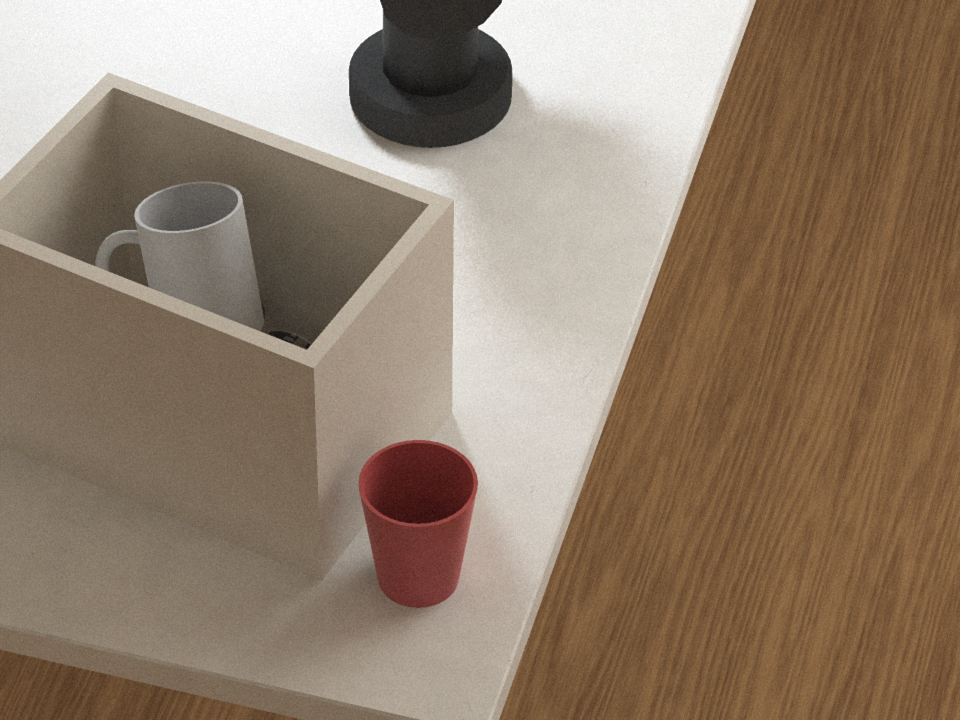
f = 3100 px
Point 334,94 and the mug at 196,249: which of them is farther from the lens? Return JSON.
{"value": "point 334,94"}
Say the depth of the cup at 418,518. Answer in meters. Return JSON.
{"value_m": 2.29}
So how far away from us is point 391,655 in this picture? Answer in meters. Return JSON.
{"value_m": 2.24}
